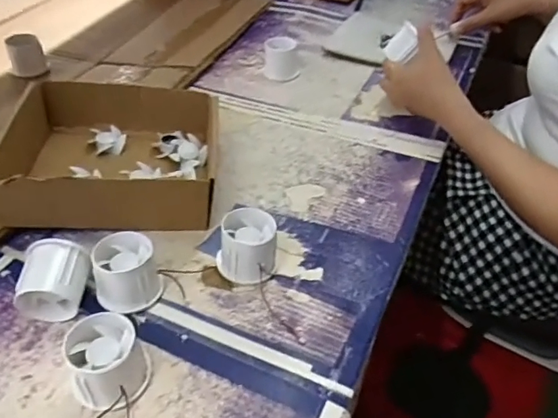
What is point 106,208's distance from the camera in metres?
0.49

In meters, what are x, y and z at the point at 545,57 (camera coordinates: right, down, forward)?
(0.314, -0.179, 0.578)

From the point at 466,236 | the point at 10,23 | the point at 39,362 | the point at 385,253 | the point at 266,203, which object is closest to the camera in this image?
the point at 39,362

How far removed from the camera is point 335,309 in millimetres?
442

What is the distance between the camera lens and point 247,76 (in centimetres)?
78.8

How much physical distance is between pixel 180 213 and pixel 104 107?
20.4 centimetres

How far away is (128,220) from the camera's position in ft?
1.66

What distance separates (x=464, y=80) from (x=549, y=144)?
0.703 ft

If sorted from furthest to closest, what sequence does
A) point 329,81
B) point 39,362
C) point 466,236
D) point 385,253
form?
1. point 329,81
2. point 466,236
3. point 385,253
4. point 39,362

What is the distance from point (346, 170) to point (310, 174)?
0.04m

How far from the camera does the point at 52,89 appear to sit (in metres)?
0.59

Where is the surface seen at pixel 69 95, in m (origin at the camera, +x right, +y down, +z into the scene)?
(-0.257, -0.139, 0.602)

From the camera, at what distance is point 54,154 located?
22.97 inches

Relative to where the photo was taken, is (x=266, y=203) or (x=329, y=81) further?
(x=329, y=81)

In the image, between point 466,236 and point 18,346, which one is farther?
point 466,236

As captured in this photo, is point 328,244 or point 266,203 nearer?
point 328,244

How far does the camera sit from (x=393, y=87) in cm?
66.6

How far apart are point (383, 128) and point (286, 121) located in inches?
5.24

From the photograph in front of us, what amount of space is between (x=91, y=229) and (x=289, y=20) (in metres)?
0.61

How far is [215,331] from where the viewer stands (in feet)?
1.39

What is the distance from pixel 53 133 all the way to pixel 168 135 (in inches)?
5.55

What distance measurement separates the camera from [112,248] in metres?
0.44

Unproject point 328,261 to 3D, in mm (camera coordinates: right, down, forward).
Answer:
(49, 53, 487)
